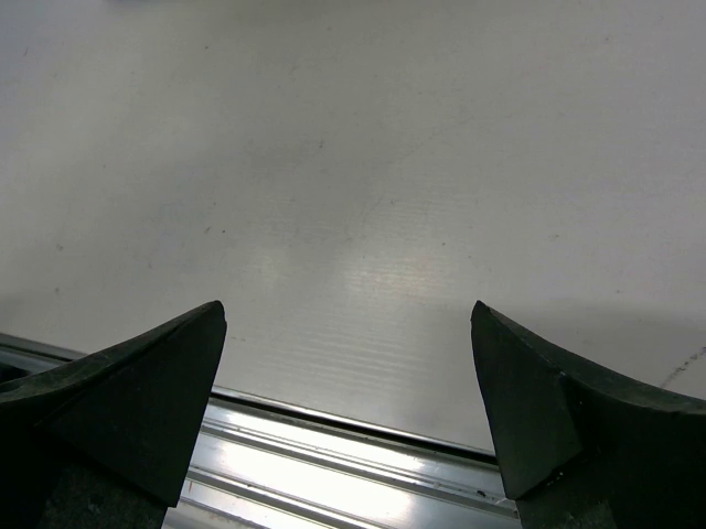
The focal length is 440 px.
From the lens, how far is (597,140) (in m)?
0.243

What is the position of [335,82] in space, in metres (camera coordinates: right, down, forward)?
(-0.019, -0.134, 0.321)

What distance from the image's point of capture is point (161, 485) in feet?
0.344

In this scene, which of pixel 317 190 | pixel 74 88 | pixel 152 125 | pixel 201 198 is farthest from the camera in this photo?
pixel 74 88

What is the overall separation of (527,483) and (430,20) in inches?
11.97

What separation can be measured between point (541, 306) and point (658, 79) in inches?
5.66

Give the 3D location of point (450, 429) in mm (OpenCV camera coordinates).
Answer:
(48, 90, 232)

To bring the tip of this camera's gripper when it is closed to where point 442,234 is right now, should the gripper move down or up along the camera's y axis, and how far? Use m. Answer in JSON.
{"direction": "up", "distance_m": 0.035}

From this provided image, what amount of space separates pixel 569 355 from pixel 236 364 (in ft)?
0.778

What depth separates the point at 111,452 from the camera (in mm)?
85

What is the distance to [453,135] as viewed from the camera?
10.84 inches

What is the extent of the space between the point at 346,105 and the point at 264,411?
0.713 ft

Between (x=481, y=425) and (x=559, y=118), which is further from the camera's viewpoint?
(x=559, y=118)

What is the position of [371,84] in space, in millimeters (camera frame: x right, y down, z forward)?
(6, -127, 309)

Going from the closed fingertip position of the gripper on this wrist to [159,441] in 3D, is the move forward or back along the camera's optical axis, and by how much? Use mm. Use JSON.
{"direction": "back", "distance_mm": 45}

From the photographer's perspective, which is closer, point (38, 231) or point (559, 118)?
point (559, 118)

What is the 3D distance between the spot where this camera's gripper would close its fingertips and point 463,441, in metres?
0.125

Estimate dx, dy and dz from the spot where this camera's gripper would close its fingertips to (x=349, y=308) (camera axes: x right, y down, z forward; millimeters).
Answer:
(-3, 10, 122)

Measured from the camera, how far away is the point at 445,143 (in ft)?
0.905

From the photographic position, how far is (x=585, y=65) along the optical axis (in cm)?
25.6

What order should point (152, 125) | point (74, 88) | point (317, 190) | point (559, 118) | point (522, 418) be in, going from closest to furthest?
point (522, 418)
point (559, 118)
point (317, 190)
point (152, 125)
point (74, 88)

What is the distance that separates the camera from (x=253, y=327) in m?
0.292

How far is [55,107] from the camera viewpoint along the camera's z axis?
44.7 cm

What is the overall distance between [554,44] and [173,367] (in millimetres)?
281

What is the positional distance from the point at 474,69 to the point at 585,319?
17.1 centimetres

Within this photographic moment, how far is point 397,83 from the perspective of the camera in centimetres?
30.1

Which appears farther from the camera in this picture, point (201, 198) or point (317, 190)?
point (201, 198)
